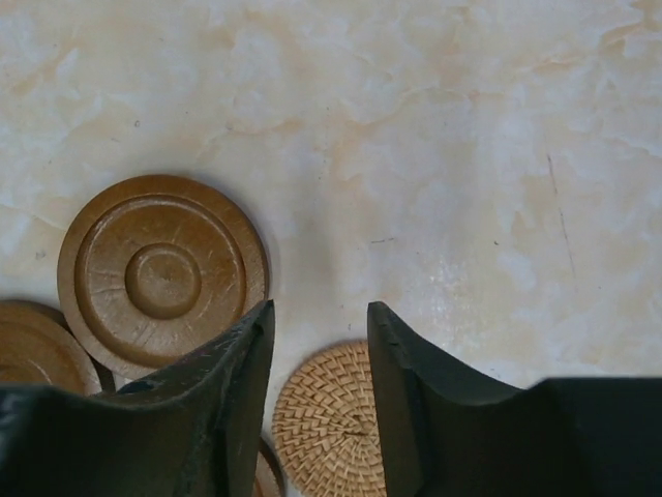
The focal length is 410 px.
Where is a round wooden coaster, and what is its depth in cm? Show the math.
Location: (161, 266)
Edges: (66, 319), (243, 213)
Size in the image = √((243 - 66)² + (319 - 213)²) = 206 px
Physical size ≈ 10.8 cm
Distance = focal length × physical size / size in the image = 410 × 10.8 / 206 = 21.5 cm
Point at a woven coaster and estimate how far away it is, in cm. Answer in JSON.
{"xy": [325, 416], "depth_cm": 21.6}
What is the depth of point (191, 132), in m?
0.212
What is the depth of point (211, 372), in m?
0.082
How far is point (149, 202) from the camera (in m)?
0.205
